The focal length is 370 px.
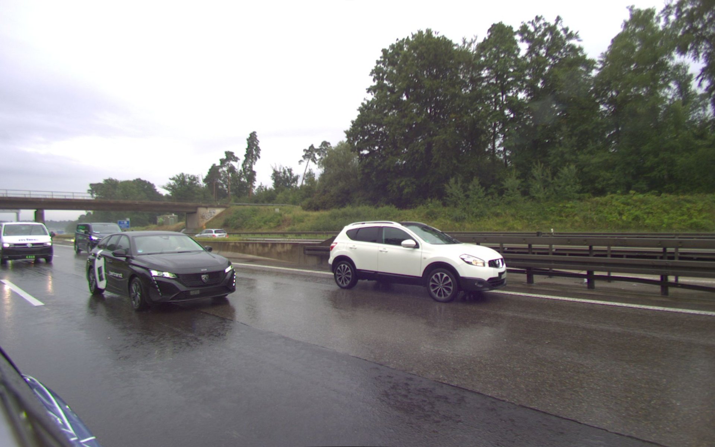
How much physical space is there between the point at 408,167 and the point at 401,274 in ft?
139

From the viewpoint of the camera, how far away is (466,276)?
25.9 ft

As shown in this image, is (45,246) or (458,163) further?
(458,163)

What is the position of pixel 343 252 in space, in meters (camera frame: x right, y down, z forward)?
(-0.21, 0.71, 8.97)

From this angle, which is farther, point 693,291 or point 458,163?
point 458,163

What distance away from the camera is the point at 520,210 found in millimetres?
35444

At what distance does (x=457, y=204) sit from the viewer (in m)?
40.6

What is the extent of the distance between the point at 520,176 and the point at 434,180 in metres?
10.1

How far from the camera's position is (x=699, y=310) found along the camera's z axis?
247 inches

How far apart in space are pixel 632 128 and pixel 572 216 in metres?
14.4

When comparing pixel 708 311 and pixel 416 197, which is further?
pixel 416 197

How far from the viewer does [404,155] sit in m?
49.1

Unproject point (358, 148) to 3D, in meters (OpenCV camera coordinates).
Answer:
(0.98, -10.46, 54.15)

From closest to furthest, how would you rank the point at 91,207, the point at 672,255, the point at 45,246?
the point at 672,255 → the point at 45,246 → the point at 91,207

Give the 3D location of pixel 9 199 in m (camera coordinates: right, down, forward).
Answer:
(-49.71, -3.14, 53.89)

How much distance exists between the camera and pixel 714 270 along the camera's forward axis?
7.03 metres

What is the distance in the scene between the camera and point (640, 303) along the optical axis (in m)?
7.86

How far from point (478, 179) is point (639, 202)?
1895 cm

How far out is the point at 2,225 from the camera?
17.7 metres

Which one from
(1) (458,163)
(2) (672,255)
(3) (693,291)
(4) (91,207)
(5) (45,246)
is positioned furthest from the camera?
(4) (91,207)

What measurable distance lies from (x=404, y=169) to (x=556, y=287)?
45093mm

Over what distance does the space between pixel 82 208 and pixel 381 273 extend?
6990 centimetres

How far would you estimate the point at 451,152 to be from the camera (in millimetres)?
48370
